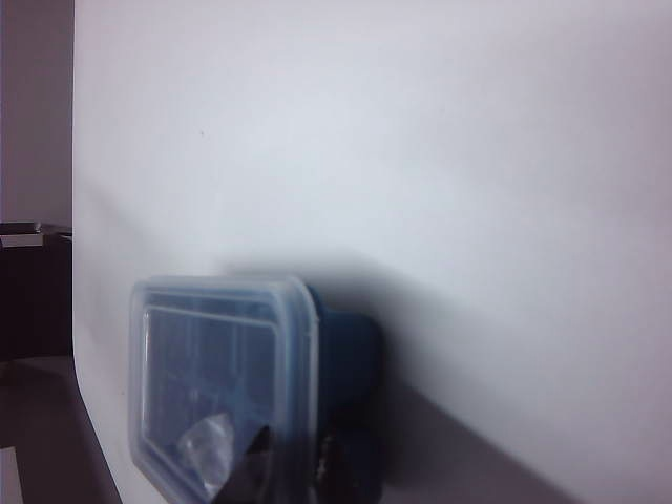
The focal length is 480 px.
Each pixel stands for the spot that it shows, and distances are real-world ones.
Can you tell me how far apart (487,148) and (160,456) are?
0.490 ft

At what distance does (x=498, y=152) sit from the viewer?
0.102m

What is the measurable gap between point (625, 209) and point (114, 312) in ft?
1.171

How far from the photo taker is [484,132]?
104 millimetres

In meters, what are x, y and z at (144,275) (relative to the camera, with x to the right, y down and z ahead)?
(-0.123, 0.016, 0.299)

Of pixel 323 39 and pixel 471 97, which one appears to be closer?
pixel 471 97

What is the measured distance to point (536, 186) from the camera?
0.314 feet

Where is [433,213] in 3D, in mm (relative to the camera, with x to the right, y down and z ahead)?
(22, -9, 116)

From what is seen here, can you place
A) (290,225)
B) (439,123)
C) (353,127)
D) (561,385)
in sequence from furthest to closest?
(290,225), (353,127), (439,123), (561,385)

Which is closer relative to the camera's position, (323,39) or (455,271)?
(455,271)

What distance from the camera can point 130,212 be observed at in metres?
0.320

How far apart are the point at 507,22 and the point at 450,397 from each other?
0.084 meters

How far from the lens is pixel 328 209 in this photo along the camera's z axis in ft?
0.488

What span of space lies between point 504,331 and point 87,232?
16.61 inches

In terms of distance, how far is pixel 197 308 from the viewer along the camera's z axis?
14.8 cm

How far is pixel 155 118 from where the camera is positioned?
272mm

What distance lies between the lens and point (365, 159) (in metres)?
0.134

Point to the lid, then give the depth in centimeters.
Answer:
[211, 368], 14.2 centimeters
